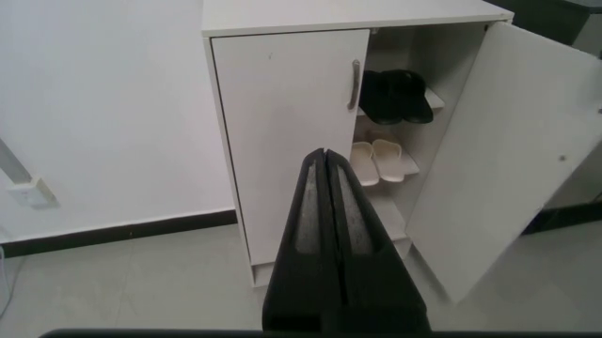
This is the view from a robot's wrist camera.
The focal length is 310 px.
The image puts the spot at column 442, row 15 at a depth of 49.1 centimeters.
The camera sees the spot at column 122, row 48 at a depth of 68.2 centimeters.
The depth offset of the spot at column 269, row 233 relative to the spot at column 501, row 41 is 23.7 centimeters.
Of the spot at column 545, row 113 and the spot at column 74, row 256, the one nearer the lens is the spot at column 545, row 113.
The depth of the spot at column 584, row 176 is 100.4 centimeters.
